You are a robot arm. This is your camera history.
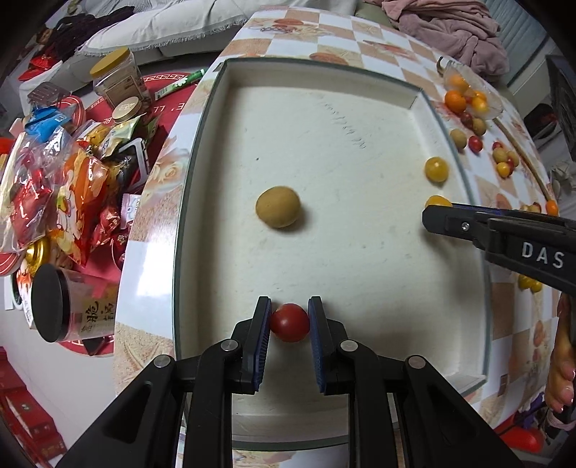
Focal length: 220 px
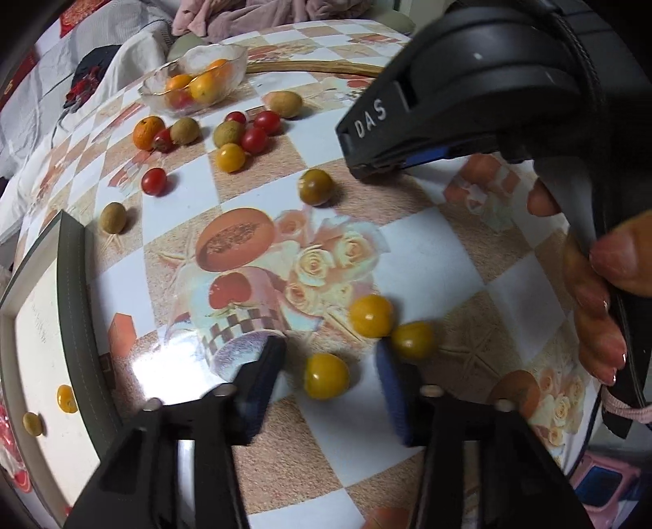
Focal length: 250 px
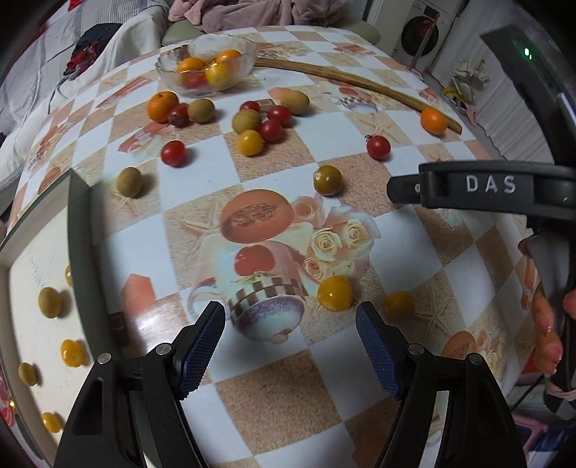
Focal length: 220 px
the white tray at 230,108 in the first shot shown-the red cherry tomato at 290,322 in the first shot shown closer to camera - the red cherry tomato
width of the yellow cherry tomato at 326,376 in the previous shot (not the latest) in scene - 0.021 m
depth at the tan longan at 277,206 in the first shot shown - 0.123 m
